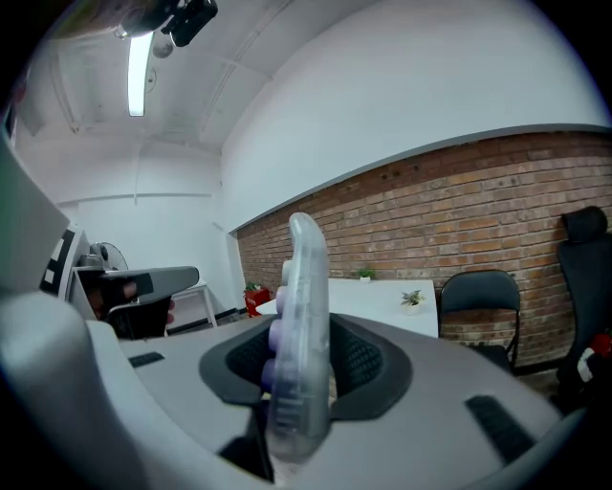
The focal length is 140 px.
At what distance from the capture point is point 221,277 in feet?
7.08

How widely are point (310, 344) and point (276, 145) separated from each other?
145.0 cm

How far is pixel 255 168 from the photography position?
1417mm

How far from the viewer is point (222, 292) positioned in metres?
2.14

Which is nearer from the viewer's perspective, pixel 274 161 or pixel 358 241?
pixel 358 241

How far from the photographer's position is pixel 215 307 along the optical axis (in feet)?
6.68

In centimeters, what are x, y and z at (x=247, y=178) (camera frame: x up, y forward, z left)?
(77.0, 156.7, 69.9)

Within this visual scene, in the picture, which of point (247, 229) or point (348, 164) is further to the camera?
point (247, 229)

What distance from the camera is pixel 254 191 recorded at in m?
1.47

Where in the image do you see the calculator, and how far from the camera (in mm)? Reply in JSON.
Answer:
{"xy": [301, 325], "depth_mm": 78}

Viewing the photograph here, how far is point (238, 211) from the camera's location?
1.81 metres

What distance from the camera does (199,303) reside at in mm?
1818

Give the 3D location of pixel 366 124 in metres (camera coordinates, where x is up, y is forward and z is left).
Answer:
(0.651, 0.629, -0.334)

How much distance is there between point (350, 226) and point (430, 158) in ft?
2.05

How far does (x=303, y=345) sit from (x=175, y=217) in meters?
2.61

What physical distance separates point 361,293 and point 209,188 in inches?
104.76

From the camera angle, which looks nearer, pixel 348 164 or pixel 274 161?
pixel 348 164

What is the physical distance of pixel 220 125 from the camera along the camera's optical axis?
1.69m
